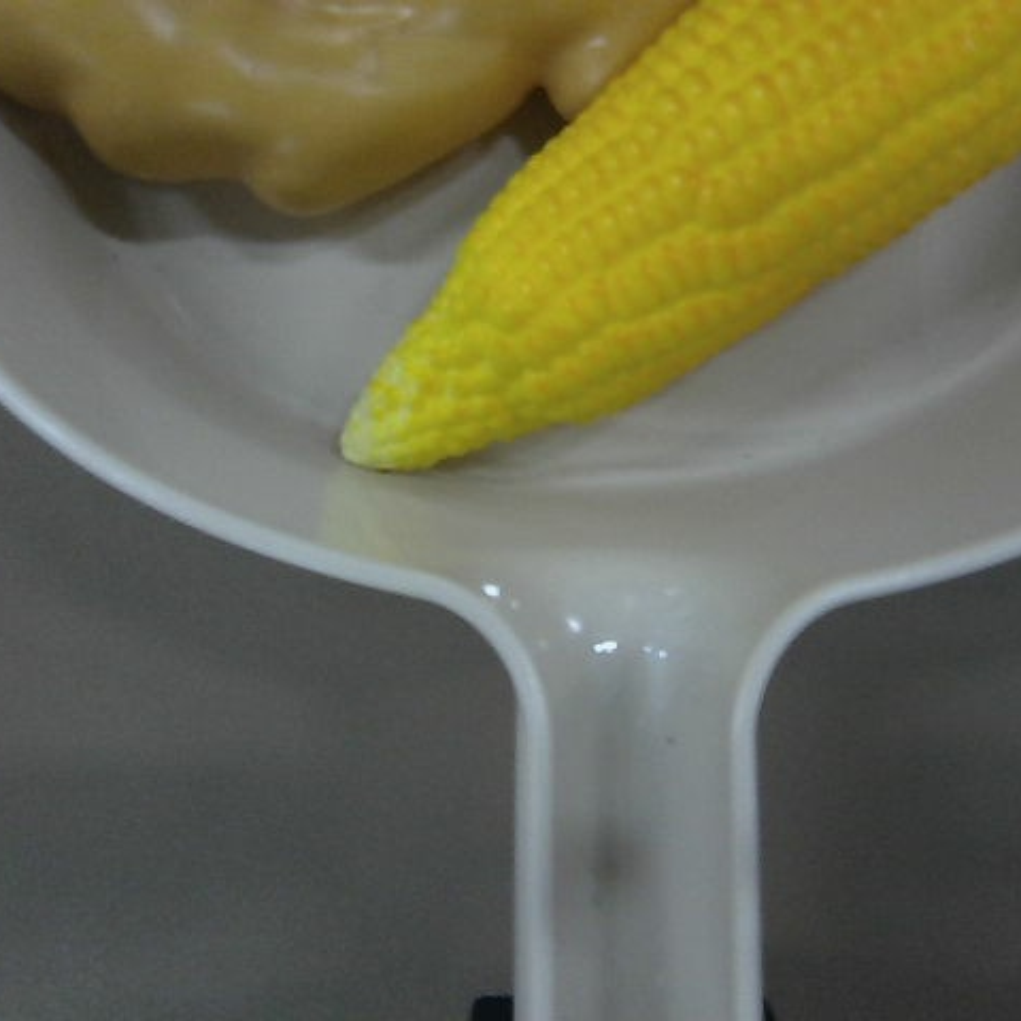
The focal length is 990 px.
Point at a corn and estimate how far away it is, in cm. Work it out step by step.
Position in the image: (777, 137)
Opposite edges: (656, 42), (817, 283)
Span in pixels = sqrt((817 - 656)^2 + (283 - 42)^2) = 290 px
Real span ≈ 4.9 cm
Distance from the camera = focal length * real span / span in pixels = 990 * 4.9 / 290 = 16.7 cm
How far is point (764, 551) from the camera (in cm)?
16.2
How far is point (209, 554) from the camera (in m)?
0.195
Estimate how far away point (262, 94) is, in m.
0.162
